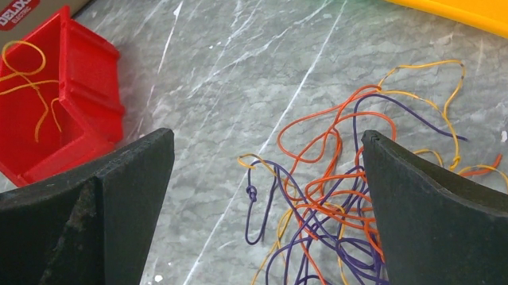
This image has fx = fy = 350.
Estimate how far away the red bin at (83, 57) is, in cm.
37.3
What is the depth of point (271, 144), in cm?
29.7
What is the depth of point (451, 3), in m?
0.237
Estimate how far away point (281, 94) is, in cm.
31.3
